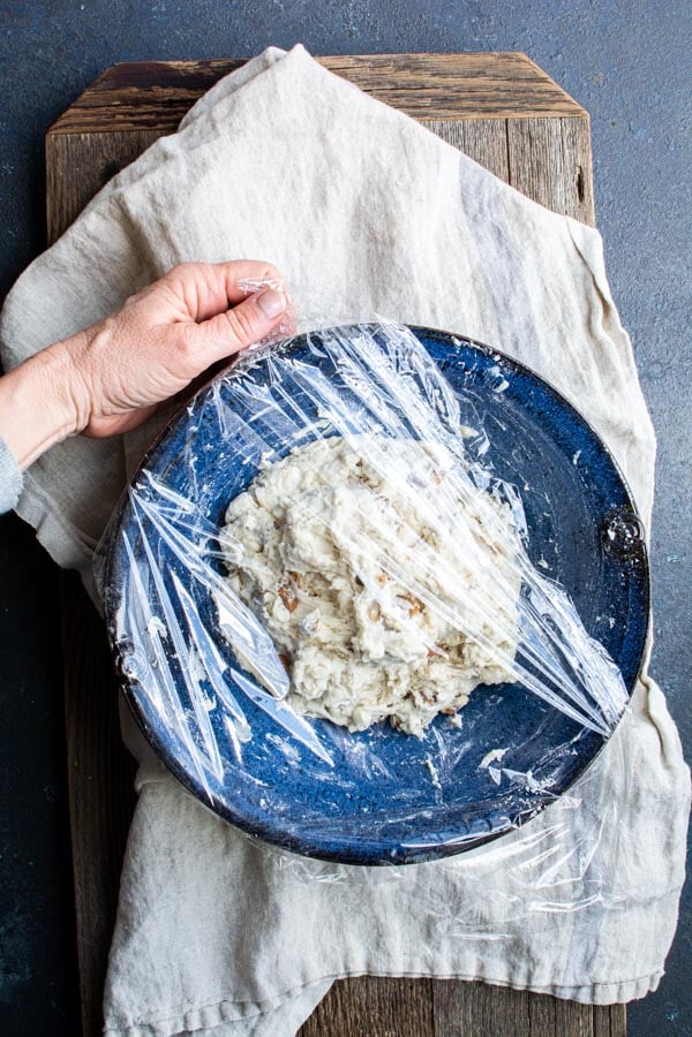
Query: I'm about to grab the blue speckled enamel bowl located at x=497, y=716. How wide is it? Report lengths in cm. Just the number.
Result: 30.0
Query: What's the plastic wrap's width? Report lengths in cm. Just the number.
Result: 29.6
Query: Set the gripper width for the dough: how wide is it? Report lengths in cm. Just the number.
Result: 16.3
Query: Distance, the plastic wrap located at x=385, y=587 to the blue speckled enamel bowl located at x=497, y=716? Report lengths in cm. Just the number.
Result: 11.3
